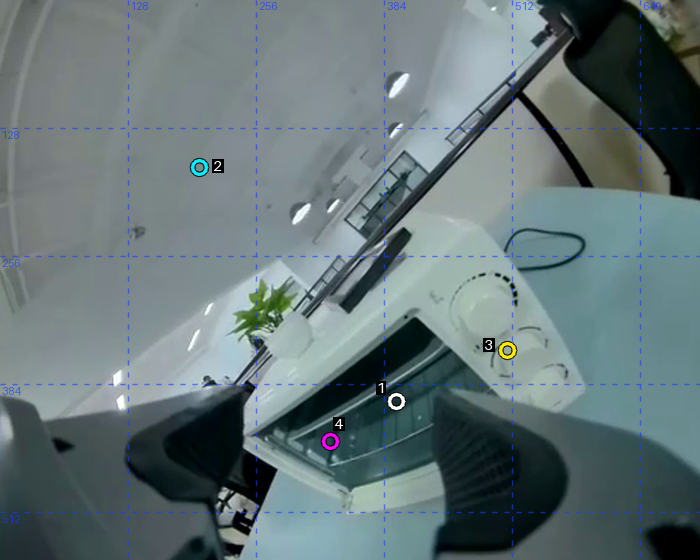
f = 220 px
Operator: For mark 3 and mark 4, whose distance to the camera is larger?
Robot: Mark 4.
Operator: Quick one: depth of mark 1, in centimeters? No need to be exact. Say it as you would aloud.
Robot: Forty-two centimetres.
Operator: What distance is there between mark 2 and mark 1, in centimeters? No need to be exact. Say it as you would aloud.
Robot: Three hundred sixty-one centimetres.
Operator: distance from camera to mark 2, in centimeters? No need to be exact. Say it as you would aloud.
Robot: Two hundred fifty-eight centimetres.
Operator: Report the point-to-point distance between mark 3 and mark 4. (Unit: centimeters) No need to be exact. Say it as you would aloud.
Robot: Thirty-six centimetres.
